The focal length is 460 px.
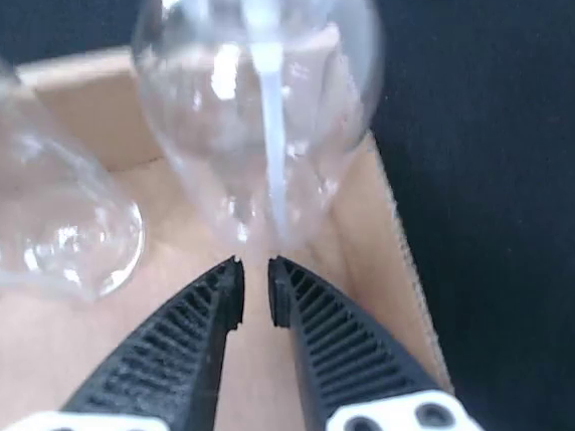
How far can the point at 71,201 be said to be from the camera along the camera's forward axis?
0.519ft

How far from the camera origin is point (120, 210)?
0.520ft

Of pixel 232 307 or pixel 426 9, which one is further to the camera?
pixel 426 9

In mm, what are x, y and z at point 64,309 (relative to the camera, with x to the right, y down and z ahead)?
(-73, 31, 151)

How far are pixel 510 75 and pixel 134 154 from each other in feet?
0.459

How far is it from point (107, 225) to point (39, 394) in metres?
0.057

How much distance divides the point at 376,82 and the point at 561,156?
71mm

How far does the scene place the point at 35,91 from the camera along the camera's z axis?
0.389 ft

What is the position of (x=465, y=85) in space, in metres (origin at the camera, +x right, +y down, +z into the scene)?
(0.066, -0.048, 0.170)

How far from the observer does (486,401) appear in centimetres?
14.4

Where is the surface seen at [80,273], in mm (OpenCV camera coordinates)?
(-69, 20, 154)

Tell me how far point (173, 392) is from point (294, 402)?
0.069 meters

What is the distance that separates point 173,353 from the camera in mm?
93

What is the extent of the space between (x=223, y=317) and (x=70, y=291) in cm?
7.1

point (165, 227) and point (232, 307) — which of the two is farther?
point (165, 227)

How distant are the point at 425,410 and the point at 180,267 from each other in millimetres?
98

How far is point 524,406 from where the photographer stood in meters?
0.144

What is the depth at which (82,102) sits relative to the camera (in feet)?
0.414

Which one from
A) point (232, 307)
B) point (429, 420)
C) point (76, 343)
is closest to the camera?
point (429, 420)

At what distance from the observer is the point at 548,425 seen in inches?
5.63

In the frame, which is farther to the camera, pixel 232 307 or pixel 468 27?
pixel 468 27

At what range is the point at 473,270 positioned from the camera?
0.154 m

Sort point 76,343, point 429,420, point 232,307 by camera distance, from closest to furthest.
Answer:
point 429,420 < point 232,307 < point 76,343
